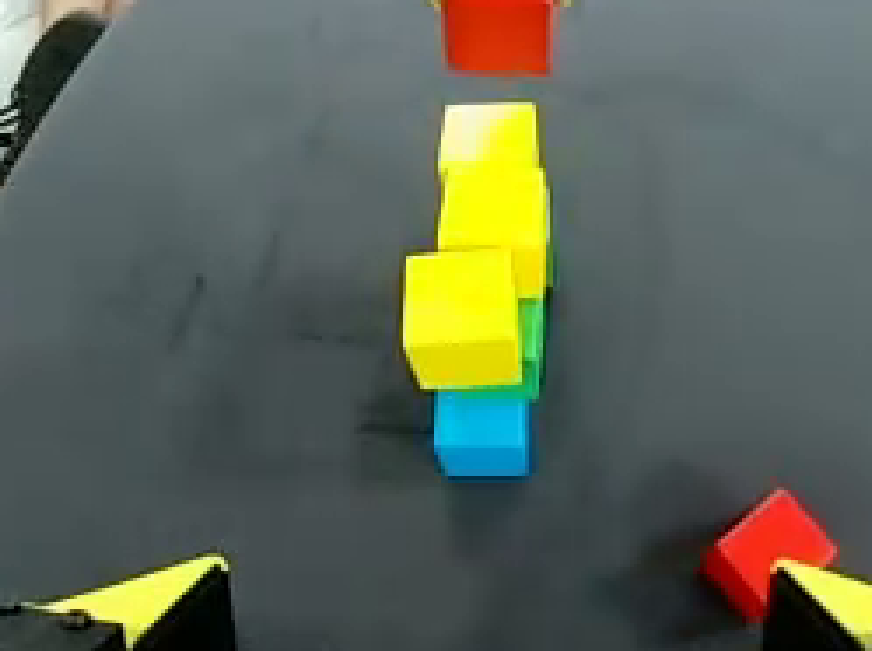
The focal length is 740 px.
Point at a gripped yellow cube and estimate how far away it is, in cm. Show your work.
Pixel: (488, 131)
Opposite edges: (443, 140), (537, 140)
Apparent size = 537 - 443 = 94 px
True size ≈ 3.1 cm
Depth = focal length × true size / apparent size = 740 × 3.1 / 94 = 24.4 cm
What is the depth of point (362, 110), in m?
0.384
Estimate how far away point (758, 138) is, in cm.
34.8
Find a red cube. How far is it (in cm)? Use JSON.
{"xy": [499, 8], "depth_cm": 19.3}
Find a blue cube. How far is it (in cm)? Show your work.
Pixel: (481, 428)
Opposite edges: (436, 432), (527, 432)
Apparent size = 527 - 436 = 91 px
True size ≈ 3.1 cm
Depth = focal length × true size / apparent size = 740 × 3.1 / 91 = 25.2 cm
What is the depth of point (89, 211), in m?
0.367
